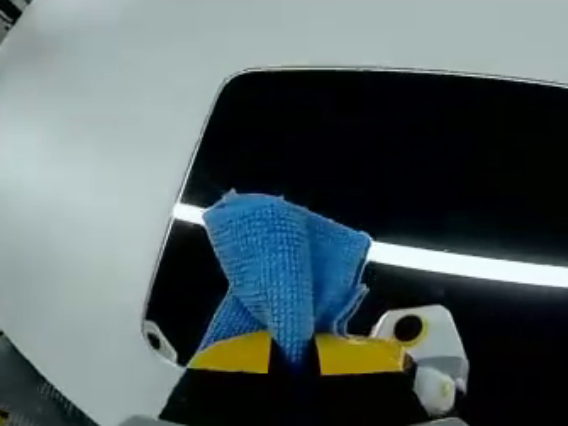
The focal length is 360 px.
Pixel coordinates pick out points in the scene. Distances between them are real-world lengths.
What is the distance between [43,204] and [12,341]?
114mm

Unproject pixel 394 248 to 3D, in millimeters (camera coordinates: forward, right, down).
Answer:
(137, 44, 15)

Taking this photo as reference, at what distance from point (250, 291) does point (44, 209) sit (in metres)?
0.211

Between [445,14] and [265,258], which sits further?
[445,14]

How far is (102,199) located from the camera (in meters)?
0.209

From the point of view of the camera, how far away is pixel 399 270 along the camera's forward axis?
13.4cm

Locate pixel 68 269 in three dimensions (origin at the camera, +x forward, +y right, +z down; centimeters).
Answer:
(20.1, -14.0, 4.0)

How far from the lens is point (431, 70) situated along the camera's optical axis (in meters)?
0.157

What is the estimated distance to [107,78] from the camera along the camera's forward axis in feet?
0.838

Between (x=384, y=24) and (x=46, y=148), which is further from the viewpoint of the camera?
(x=46, y=148)

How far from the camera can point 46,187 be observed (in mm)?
237

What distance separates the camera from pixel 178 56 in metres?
0.230

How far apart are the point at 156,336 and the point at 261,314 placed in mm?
81

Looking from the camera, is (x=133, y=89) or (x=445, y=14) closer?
(x=445, y=14)

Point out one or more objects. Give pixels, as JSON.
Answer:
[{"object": "dark rectangular mirror", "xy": [475, 172]}]

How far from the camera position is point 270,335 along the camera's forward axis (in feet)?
0.341

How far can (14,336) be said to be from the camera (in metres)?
0.201

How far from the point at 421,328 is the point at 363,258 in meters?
0.038
